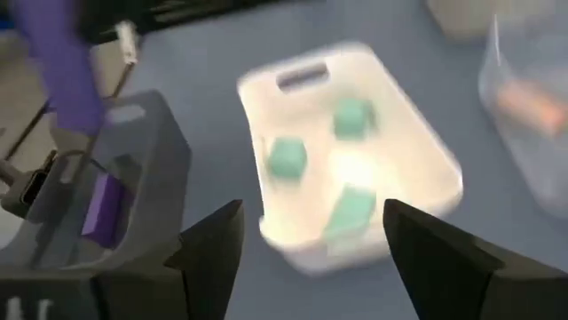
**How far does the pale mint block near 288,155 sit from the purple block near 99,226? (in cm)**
Roughly 20.4cm.

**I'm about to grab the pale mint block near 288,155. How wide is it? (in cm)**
Maybe 3.7cm.

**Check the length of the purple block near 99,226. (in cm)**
Probably 7.2cm.

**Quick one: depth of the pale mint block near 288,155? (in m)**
The depth is 0.276m.

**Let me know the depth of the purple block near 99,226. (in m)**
I'd estimate 0.286m.

